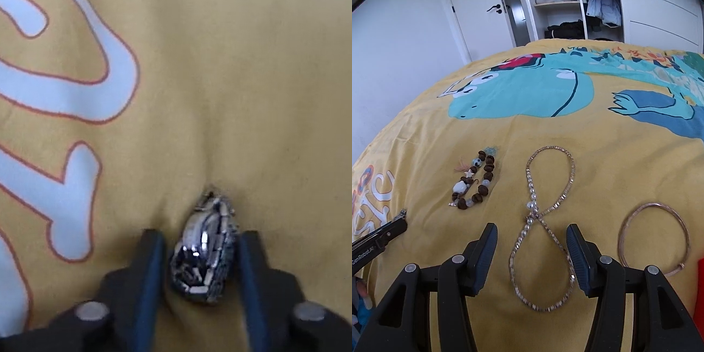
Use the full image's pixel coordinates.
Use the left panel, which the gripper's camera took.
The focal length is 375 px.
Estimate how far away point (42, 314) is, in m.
0.080
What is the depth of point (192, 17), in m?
0.159
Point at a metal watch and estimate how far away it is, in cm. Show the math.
Pixel: (202, 261)
Opposite edges: (180, 237), (234, 258)
Apparent size = √((234 − 180)² + (258 − 237)²) = 58 px
Real size ≈ 1.7 cm
Depth = focal length × real size / apparent size = 375 × 1.7 / 58 = 11.0 cm
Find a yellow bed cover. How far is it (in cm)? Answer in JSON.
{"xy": [268, 37], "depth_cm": 16.6}
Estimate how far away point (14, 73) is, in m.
0.116
